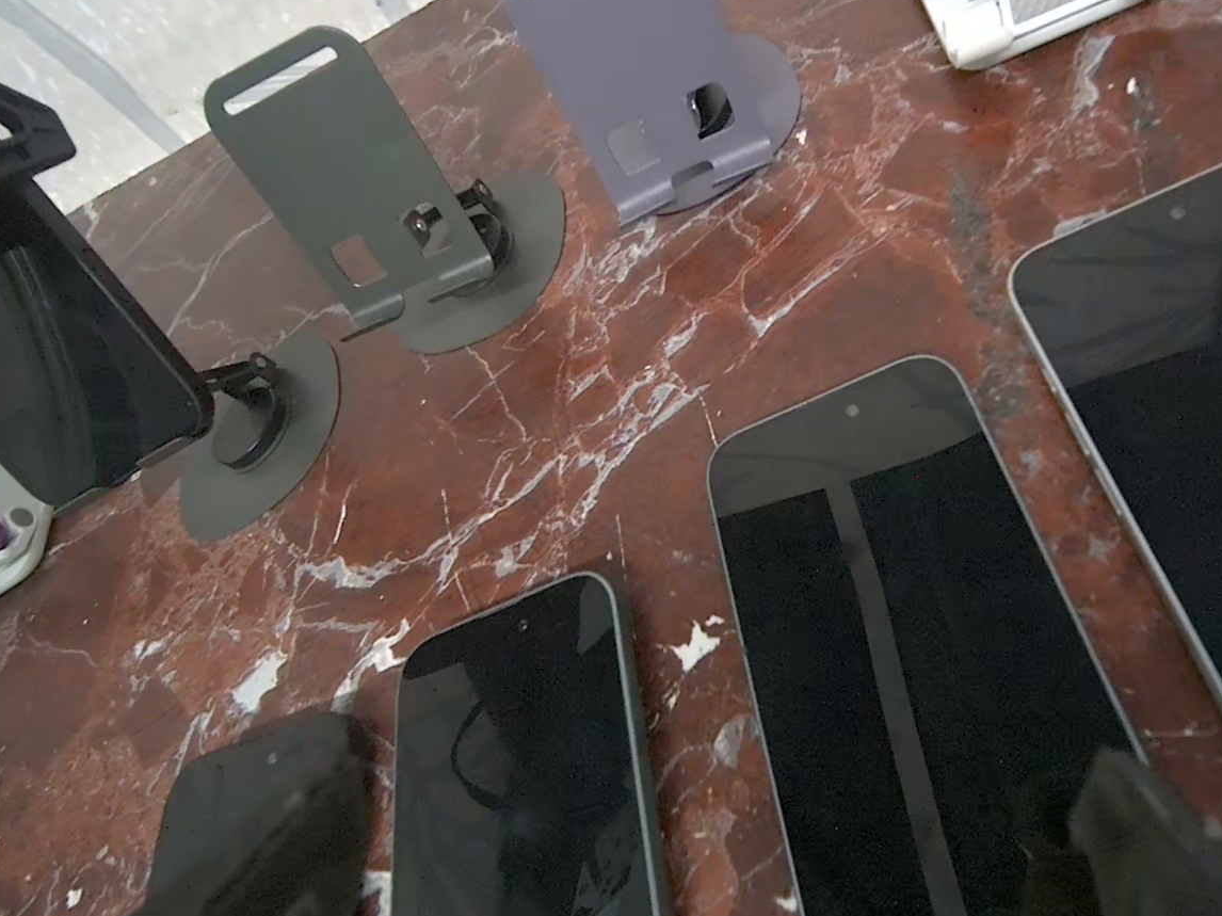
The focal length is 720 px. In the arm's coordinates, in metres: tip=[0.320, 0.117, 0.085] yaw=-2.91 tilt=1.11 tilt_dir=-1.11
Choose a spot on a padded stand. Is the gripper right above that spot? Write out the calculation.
Padded stand: at (274, 392)
Going straight down, the gripper lands at: (851, 822)
Error right in the picture ≈ -0.227 m
Error up in the picture ≈ 0.154 m
Picture right, in the arm's axes = (cos(yaw), sin(yaw)) = (cos(-2.91), sin(-2.91)) = (-0.973, -0.230)
Picture up, in the arm's axes = (-sin(yaw), cos(yaw)) = (0.230, -0.973)
Move = error right · picture right + error up · picture up = -0.227 · (-0.973, -0.230) + 0.154 · (0.230, -0.973) = (0.256, -0.098) m
Target = tip + move = (0.320, 0.117) + (0.256, -0.098) = (0.576, 0.019) m
Length of the move = √(0.256² + (-0.098)²) = 0.274 m
Lined up (within 0.02 m)? 0.274 ≥ 0.02, so no
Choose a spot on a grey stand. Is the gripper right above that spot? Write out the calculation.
Grey stand: at (679, 95)
Going straight down, the gripper lands at: (851, 822)
Error right in the picture ≈ -0.023 m
Error up in the picture ≈ 0.188 m
Picture right, in the arm's axes = (cos(yaw), sin(yaw)) = (cos(-2.91), sin(-2.91)) = (-0.973, -0.230)
Picture up, in the arm's axes = (-sin(yaw), cos(yaw)) = (0.230, -0.973)
Move = error right · picture right + error up · picture up = -0.023 · (-0.973, -0.230) + 0.188 · (0.230, -0.973) = (0.066, -0.178) m
Target = tip + move = (0.320, 0.117) + (0.066, -0.178) = (0.386, -0.061) m
Length of the move = √(0.066² + (-0.178)²) = 0.190 m
Lined up (within 0.02 m)? 0.190 ≥ 0.02, so no
